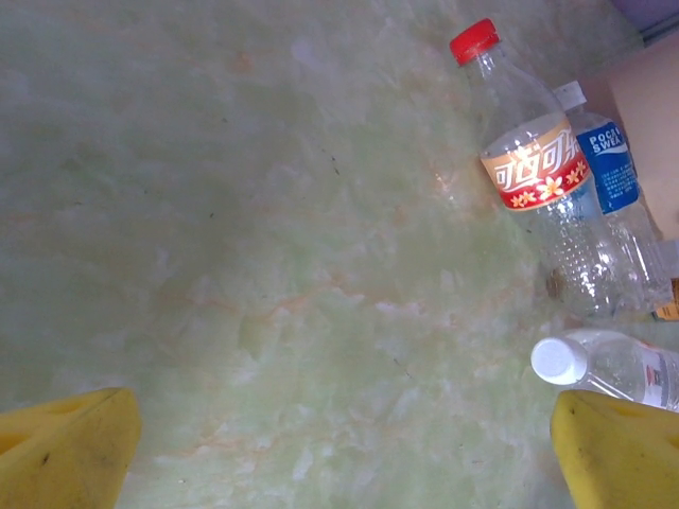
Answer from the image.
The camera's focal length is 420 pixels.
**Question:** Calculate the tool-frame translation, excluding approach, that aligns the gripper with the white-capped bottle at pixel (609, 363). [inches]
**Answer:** 7.4in to the right, then 5.4in down

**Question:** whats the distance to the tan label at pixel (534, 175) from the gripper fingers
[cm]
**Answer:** 24.4cm

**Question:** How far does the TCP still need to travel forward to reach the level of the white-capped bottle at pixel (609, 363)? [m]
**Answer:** 0.152m

